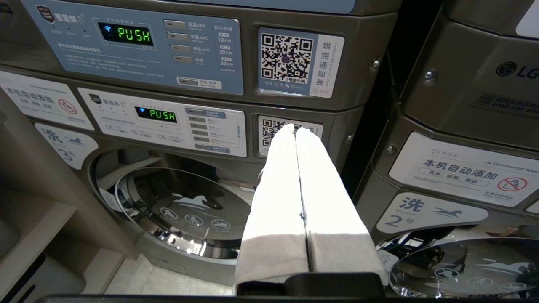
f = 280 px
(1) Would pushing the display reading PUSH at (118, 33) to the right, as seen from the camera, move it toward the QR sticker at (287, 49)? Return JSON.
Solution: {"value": "yes"}
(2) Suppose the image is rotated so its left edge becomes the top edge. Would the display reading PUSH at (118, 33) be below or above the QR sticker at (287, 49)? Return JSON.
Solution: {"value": "above"}
